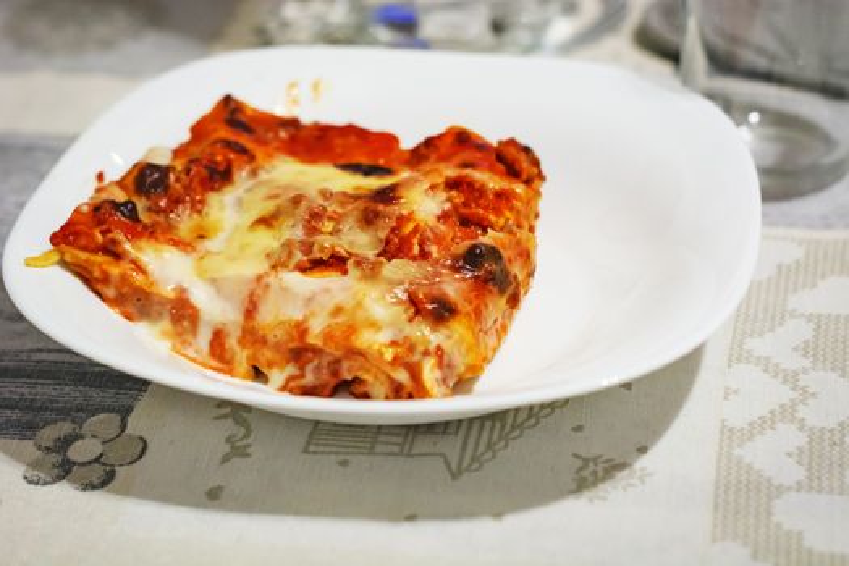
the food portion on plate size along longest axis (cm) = 14.0
